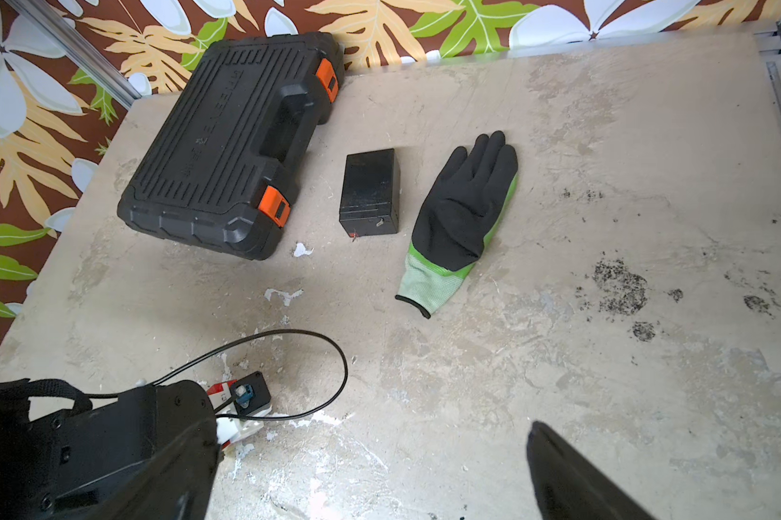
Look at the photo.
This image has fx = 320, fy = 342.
If each had a box made to fit it snugly and you swapped their boxes, which would rattle around loosely, the black case located at <230, 144> or the small black box located at <369, 205>? -> the small black box
Would the black case located at <230, 144> be cut away before the middle if you cropped the photo bit by bit from its right side? -> no
Suppose someone pokes the black case located at <230, 144> so it slides right in the picture; does it go away from the centre or toward the centre of the frame? -> toward the centre
